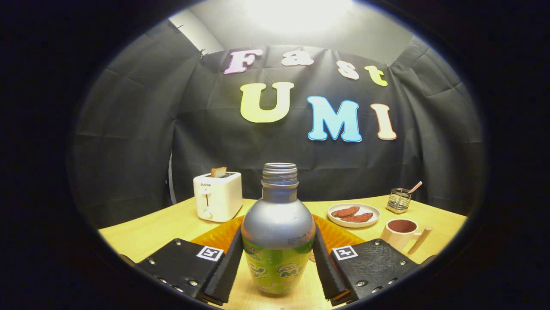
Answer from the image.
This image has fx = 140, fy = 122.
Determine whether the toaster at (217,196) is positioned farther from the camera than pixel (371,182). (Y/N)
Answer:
N
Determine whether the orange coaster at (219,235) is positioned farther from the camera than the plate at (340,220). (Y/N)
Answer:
N
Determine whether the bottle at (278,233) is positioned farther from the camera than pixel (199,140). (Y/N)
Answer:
N
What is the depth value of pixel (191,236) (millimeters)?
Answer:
about 252 millimeters
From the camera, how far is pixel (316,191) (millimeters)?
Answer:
about 685 millimeters
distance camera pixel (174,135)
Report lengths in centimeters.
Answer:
about 67.9 centimeters
